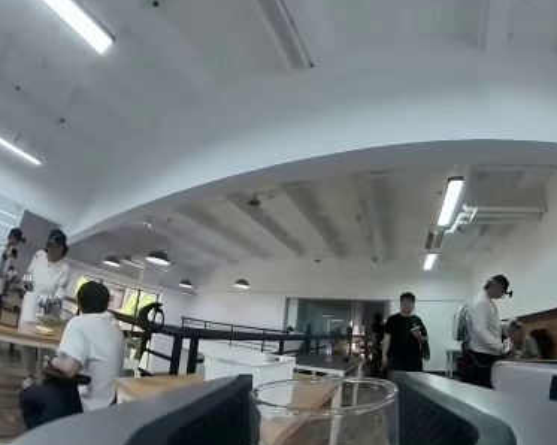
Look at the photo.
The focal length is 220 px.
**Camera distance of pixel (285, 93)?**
Approximately 2.087 metres

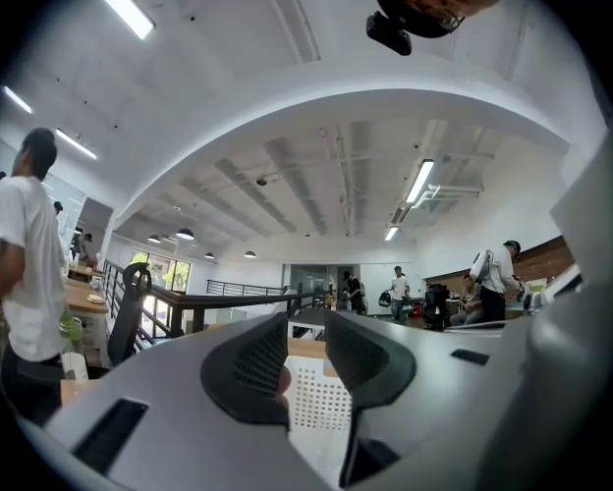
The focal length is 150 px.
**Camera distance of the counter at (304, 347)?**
Approximately 0.933 metres

